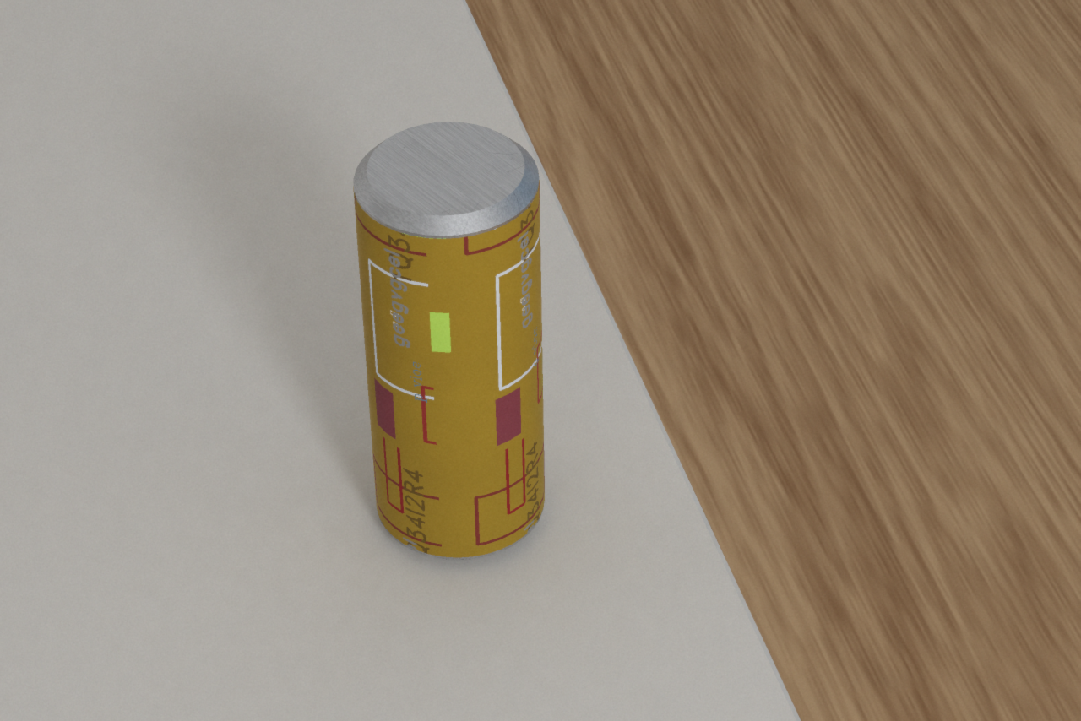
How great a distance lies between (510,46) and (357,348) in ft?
4.25

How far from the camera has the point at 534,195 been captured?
75.6 cm

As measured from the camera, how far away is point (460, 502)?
809mm

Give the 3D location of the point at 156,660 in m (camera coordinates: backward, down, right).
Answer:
(-0.799, 0.090, -0.115)

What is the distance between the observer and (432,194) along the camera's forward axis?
2.463ft

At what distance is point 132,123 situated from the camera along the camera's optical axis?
1010 millimetres

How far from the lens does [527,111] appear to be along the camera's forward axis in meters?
2.11

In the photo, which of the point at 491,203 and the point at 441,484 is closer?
the point at 491,203

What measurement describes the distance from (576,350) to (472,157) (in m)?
0.15

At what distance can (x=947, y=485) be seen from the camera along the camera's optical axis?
1.77 meters

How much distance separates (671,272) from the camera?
6.397 ft

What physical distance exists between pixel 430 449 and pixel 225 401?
0.387 ft

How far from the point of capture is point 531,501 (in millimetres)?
826

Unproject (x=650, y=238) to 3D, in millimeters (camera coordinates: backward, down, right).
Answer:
(-1981, -90, 82)

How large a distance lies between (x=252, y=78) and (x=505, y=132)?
105 mm

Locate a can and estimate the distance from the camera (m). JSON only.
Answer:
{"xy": [453, 337], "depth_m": 0.767}

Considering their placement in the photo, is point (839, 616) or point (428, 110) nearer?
point (428, 110)

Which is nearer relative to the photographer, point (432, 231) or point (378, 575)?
point (432, 231)
